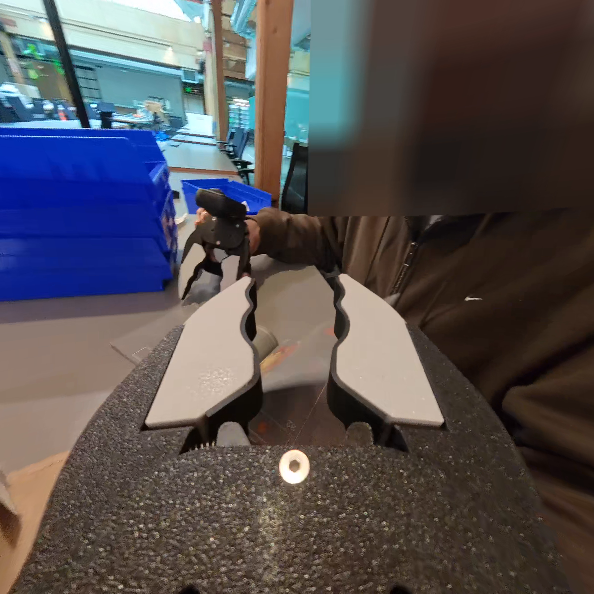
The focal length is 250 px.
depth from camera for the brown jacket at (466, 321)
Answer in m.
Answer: 0.279 meters
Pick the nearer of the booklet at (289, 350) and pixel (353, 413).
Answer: Pixel (353, 413)
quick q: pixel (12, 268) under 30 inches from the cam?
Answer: Yes
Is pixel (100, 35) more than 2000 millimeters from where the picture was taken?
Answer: Yes
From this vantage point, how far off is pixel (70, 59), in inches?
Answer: 44.7 inches
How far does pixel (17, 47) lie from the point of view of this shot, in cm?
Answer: 442.6 centimeters
